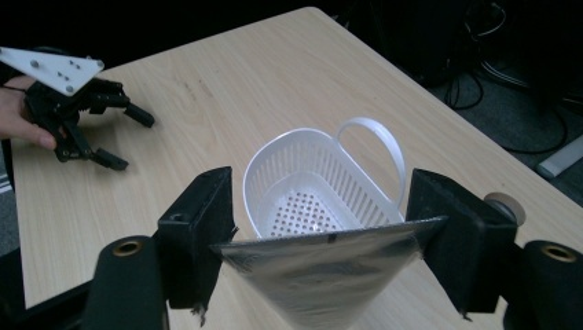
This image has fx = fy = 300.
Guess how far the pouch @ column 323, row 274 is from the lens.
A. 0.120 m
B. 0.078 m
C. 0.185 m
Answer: B
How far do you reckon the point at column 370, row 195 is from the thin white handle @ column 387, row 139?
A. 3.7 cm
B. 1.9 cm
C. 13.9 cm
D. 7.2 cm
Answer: D
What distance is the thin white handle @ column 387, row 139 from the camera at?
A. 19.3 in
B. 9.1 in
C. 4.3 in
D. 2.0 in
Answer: B
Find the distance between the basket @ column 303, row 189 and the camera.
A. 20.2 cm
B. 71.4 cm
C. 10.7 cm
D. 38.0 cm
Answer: D
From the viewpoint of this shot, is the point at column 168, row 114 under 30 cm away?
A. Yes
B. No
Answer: B
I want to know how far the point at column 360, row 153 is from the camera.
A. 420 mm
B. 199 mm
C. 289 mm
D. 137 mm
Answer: A
